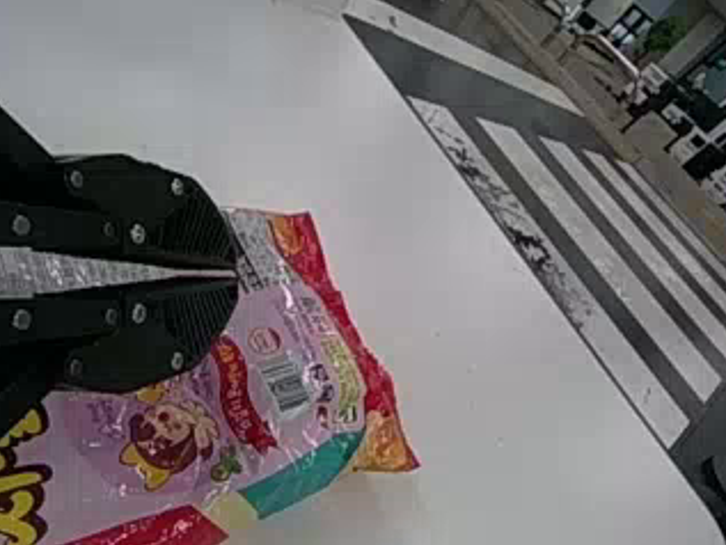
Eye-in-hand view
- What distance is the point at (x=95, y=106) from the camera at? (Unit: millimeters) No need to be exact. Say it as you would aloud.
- Three hundred forty-nine millimetres.
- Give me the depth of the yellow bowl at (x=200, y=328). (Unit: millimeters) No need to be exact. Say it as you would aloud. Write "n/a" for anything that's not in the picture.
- n/a
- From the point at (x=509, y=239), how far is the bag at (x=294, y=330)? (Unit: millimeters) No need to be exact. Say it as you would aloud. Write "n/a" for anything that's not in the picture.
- Two thousand three hundred forty-nine millimetres.
